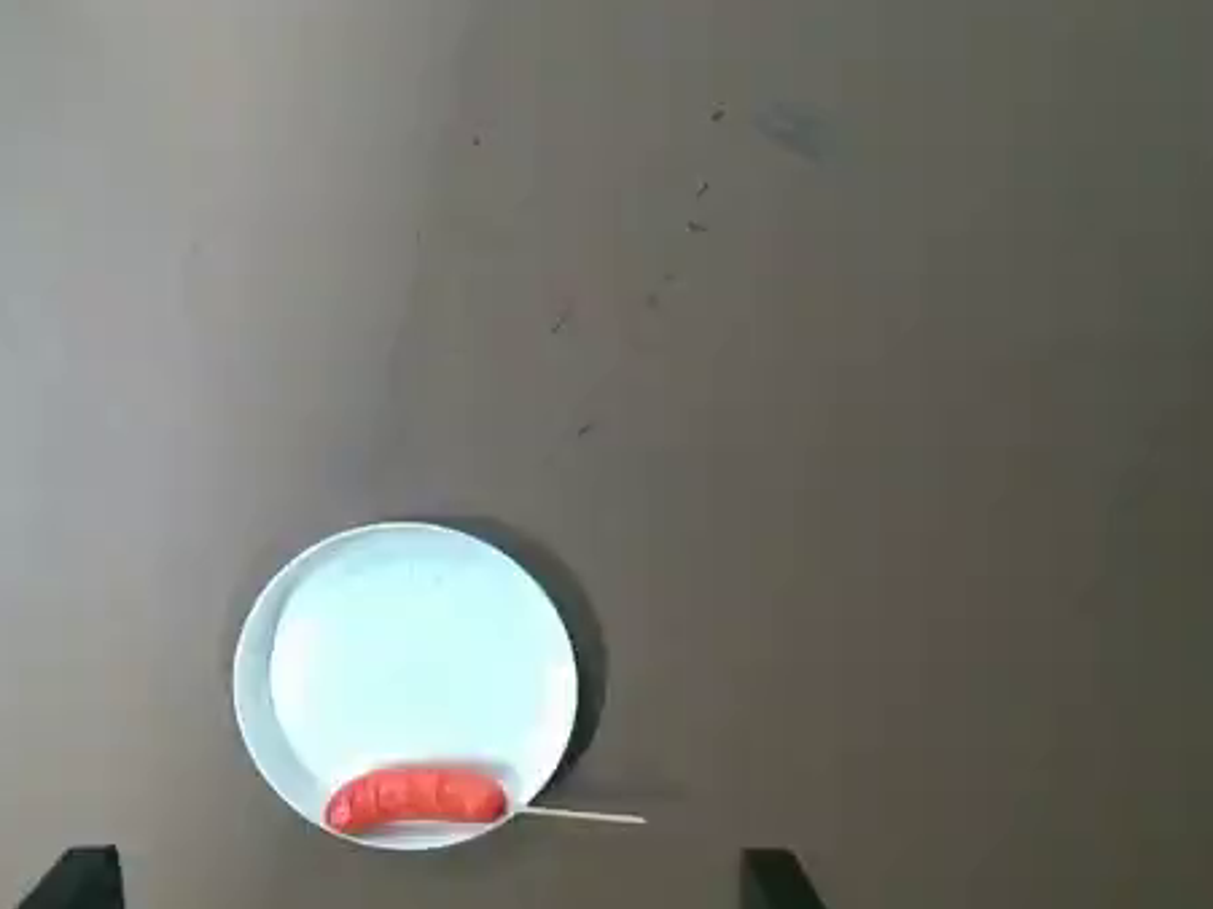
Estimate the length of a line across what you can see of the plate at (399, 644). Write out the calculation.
True span: about 18.2 cm
Edges: (236, 691), (573, 658)
Span in the image = sqrt((573 - 236)^2 + (691 - 658)^2) = 339 px
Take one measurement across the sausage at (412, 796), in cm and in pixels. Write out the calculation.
True span: about 9.3 cm
Edges: (330, 803), (502, 789)
Span in the image = sqrt((502 - 330)^2 + (803 - 789)^2) = 173 px
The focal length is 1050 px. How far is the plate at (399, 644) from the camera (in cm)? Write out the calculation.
Depth = focal length * true span / span in the image = 1050 * 18.2 / 339 = 56.4 cm
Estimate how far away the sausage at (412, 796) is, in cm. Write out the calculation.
Depth = focal length * true span / span in the image = 1050 * 9.3 / 173 = 56.4 cm
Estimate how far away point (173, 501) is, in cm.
56.0
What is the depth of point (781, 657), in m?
0.57
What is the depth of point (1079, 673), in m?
0.57
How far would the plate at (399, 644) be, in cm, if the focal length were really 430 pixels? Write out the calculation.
Depth = focal length * true span / span in the image = 430 * 18.2 / 339 = 23.1 cm
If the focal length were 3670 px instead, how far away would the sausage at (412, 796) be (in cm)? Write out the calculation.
Depth = focal length * true span / span in the image = 3670 * 9.3 / 173 = 197.3 cm
